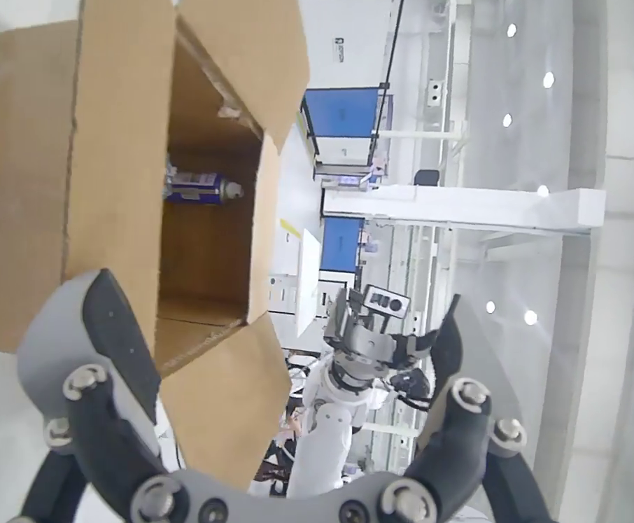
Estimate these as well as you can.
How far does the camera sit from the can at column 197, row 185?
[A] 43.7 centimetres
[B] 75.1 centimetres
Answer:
[A] 43.7 centimetres
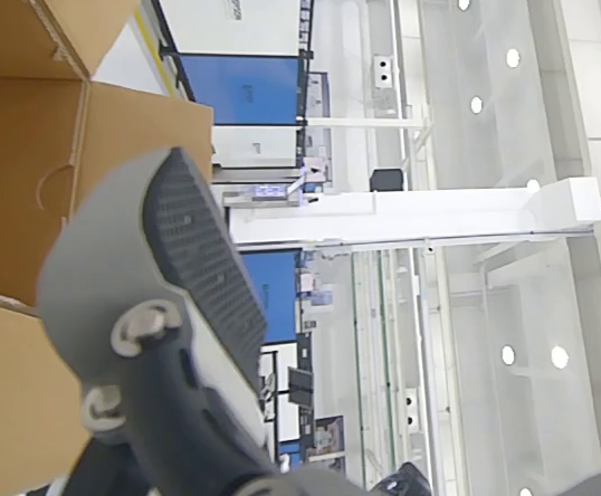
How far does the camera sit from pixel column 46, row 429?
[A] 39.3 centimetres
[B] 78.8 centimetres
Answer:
[A] 39.3 centimetres
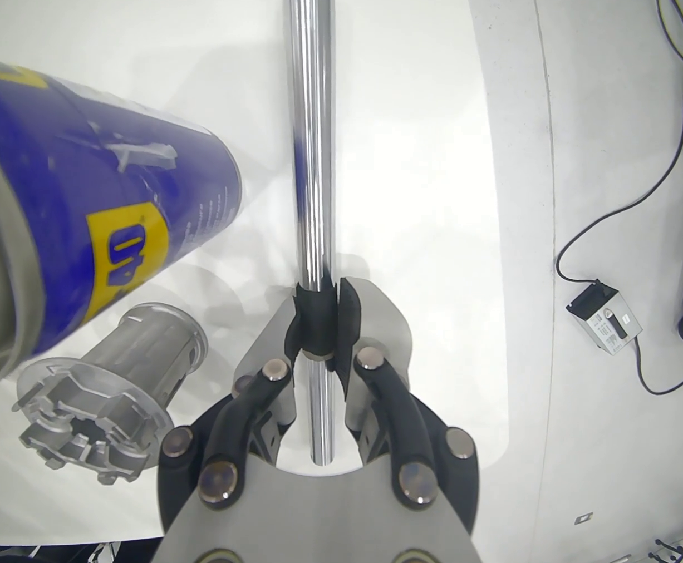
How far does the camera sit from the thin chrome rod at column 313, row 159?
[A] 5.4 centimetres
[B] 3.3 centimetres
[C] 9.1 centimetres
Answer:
[C] 9.1 centimetres
